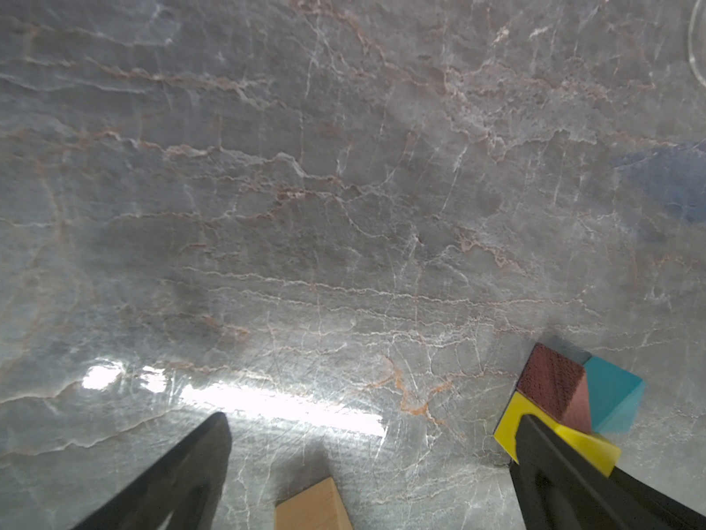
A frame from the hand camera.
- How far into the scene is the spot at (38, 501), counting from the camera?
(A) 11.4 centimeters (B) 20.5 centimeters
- A
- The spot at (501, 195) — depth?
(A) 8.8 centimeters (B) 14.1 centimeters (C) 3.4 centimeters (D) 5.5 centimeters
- B
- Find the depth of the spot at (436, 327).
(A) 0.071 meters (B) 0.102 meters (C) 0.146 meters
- C
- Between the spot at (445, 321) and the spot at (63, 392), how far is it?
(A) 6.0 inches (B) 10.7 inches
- A
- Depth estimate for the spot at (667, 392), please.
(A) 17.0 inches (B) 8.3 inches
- B
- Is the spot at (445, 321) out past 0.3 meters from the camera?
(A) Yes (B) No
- B
